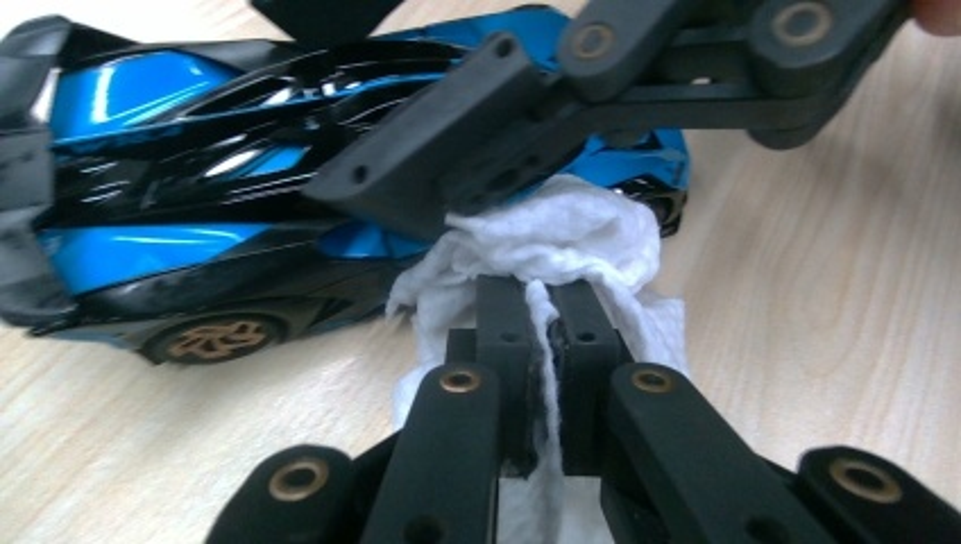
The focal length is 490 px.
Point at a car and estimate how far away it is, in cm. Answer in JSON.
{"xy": [175, 257], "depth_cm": 8.4}
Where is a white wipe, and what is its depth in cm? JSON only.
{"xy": [572, 234], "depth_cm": 8.5}
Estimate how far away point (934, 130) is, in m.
0.175
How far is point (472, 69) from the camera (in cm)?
6.8
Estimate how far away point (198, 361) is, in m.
0.099
